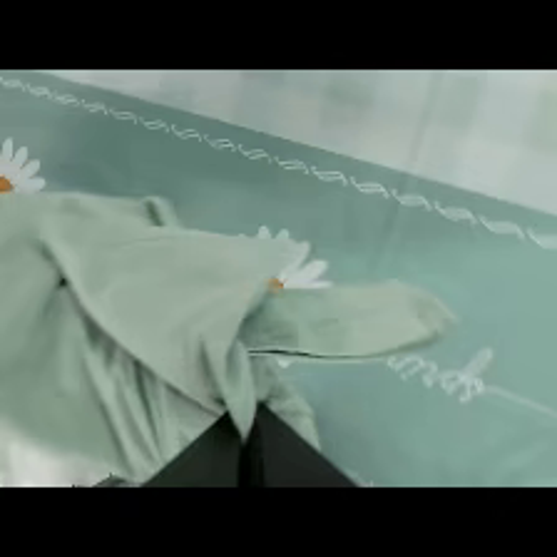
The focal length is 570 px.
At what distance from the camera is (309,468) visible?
14.1cm

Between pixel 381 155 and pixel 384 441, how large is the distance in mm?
232

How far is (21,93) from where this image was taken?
23.11 inches

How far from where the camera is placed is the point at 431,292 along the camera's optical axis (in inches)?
17.74

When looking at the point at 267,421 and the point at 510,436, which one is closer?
the point at 267,421

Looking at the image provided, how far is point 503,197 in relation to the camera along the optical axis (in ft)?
1.415

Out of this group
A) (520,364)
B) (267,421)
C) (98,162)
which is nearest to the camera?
(267,421)

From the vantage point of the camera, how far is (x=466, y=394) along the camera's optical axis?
443 millimetres

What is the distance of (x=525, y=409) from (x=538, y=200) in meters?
0.156

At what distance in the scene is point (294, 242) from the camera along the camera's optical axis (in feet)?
1.601

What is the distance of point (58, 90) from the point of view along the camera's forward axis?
0.573 metres

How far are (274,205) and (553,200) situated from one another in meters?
0.213

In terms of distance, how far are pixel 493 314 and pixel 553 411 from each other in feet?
0.268

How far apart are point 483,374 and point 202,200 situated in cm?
27.8

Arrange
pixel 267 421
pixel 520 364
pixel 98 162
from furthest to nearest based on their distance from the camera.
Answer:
pixel 98 162
pixel 520 364
pixel 267 421

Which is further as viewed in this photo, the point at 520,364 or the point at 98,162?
the point at 98,162

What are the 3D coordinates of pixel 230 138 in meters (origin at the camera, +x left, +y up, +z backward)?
(0.010, 0.153, -0.506)

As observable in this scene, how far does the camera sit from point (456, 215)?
0.443 metres

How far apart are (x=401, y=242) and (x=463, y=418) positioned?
147 millimetres

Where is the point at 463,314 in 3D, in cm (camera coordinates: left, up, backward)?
(-17.2, -0.3, -44.3)

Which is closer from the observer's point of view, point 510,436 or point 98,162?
point 510,436

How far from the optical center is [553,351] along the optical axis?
0.421 metres

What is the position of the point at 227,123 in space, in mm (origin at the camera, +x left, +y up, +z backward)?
(13, 167, -506)
